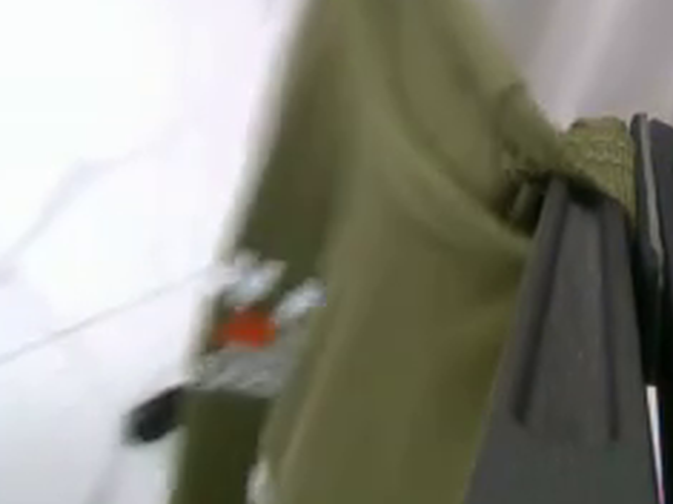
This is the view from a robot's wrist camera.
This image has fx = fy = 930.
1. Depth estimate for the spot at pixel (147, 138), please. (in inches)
61.3
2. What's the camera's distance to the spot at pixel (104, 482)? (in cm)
114.8
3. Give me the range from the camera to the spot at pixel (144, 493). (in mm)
1145
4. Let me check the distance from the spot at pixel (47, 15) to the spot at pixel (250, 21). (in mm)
350
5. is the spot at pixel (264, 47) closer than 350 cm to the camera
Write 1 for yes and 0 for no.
1
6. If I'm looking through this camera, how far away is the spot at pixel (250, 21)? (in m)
1.827
